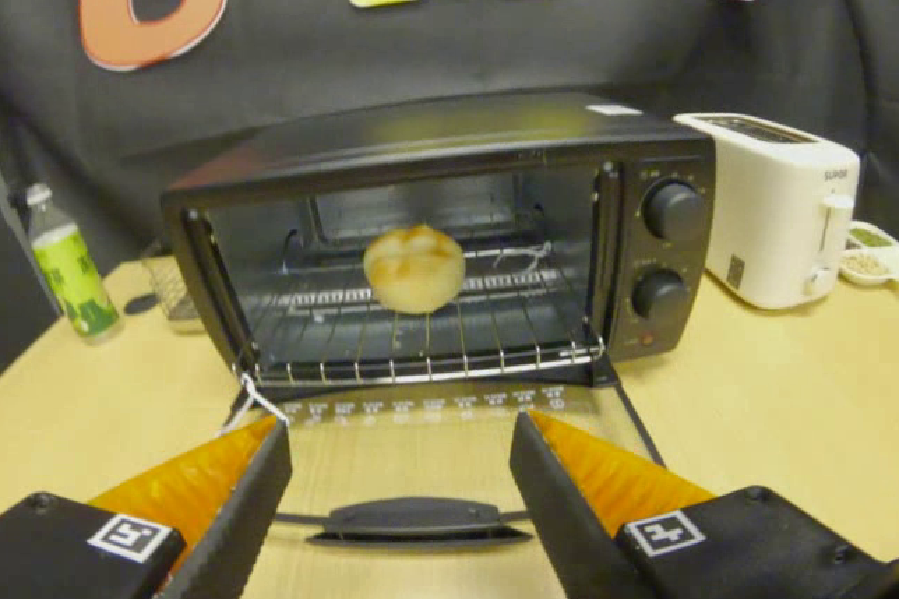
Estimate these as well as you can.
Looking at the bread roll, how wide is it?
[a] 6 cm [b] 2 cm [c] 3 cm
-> [a]
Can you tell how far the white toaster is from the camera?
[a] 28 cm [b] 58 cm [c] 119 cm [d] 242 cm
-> [a]
